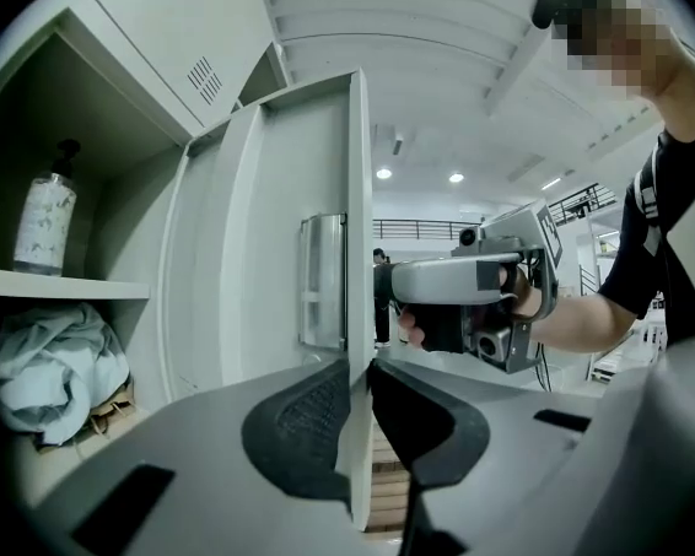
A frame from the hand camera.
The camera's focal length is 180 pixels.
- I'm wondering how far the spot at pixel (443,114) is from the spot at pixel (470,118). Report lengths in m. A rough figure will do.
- I'd say 0.6 m.
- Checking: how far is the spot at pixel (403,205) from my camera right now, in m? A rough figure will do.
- 6.7 m, roughly.
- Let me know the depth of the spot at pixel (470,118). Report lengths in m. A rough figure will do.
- The depth is 2.7 m.
